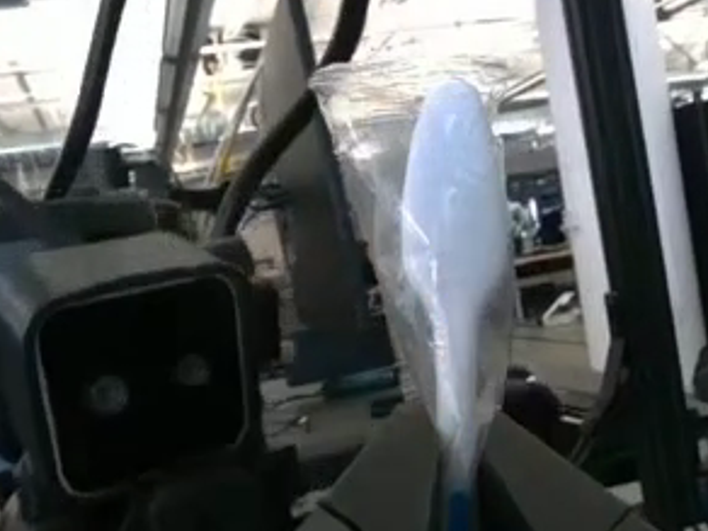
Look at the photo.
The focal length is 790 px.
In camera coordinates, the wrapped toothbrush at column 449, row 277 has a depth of 10.0 cm.
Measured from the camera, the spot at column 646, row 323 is 57.6 cm away.
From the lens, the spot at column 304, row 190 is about 115.1 cm away.
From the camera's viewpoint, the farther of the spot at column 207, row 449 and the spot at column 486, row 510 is the spot at column 207, row 449.
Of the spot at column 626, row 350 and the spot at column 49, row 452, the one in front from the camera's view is the spot at column 49, row 452.
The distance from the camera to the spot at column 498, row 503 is 8.1 cm.
